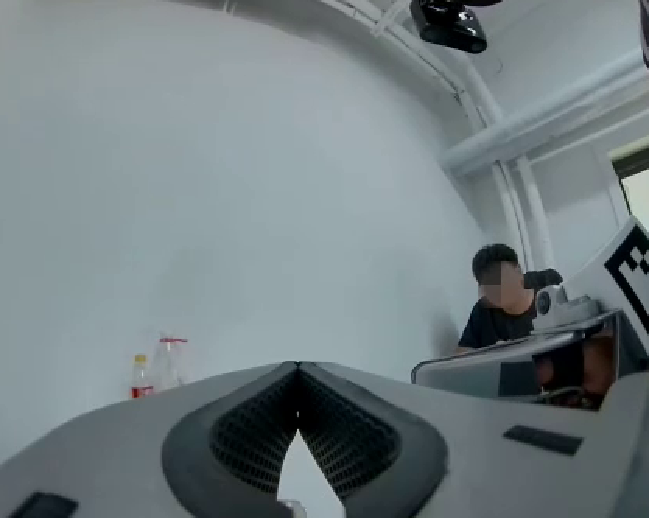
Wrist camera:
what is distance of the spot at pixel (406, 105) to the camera 155.2 cm
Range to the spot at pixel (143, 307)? 50.9 cm
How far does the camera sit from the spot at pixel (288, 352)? 72.8 cm
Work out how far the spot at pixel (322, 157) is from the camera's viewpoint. 96.1 cm
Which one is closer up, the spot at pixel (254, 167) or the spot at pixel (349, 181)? the spot at pixel (254, 167)
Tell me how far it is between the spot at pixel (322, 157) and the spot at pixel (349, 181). 15.9 cm
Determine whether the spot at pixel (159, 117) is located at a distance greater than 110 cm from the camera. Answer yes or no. no
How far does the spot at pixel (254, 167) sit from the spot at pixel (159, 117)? 37.5 cm
